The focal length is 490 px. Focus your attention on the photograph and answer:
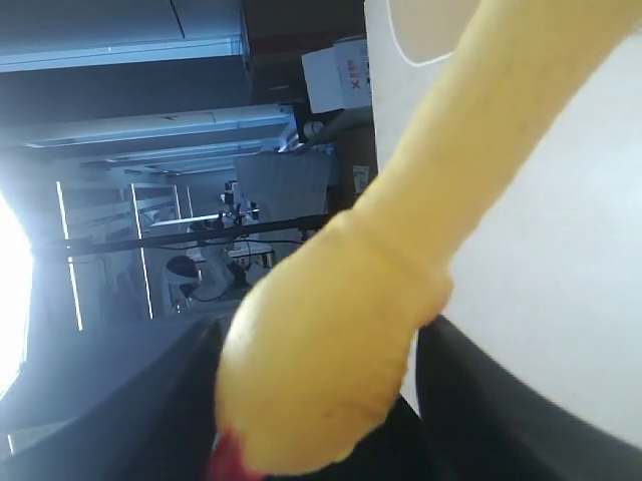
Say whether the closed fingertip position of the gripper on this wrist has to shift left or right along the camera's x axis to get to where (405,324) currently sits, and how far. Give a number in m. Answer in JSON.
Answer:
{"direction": "right", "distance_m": 0.018}

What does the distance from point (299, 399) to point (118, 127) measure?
4.66 meters

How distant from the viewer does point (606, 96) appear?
0.34 metres

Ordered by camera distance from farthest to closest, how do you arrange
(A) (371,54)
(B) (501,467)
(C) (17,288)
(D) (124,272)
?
(D) (124,272), (C) (17,288), (A) (371,54), (B) (501,467)

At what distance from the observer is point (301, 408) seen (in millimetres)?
96

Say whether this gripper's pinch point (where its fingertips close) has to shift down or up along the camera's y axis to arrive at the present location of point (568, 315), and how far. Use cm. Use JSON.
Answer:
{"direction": "down", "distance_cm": 4.6}

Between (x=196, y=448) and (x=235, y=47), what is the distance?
7.713 feet

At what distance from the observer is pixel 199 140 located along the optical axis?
182.81 inches

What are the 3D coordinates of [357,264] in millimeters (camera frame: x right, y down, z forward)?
(8, 9, 97)

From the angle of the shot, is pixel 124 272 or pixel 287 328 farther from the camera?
pixel 124 272

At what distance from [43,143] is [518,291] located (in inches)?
186.84

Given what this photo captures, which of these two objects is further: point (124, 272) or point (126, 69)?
point (124, 272)

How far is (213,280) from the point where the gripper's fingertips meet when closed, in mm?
2948

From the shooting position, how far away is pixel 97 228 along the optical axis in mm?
4714

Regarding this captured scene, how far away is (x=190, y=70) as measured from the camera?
7.896 ft

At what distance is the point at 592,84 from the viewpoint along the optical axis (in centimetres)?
35.1

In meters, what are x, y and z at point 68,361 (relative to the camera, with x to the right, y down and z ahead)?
(-1.007, 0.571, 2.004)

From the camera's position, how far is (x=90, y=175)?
15.599 feet

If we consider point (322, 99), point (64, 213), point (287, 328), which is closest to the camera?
point (287, 328)

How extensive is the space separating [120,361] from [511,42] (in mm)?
2091

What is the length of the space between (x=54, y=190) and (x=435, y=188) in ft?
16.11

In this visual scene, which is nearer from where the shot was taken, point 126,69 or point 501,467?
point 501,467

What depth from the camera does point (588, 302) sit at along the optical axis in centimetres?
38.0

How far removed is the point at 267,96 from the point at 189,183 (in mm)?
2816

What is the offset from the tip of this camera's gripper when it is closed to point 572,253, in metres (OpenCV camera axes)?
(0.199, -0.005, 0.272)

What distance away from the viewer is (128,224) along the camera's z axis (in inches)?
186.62

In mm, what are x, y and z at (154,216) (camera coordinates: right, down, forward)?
(-1579, -23, 4759)
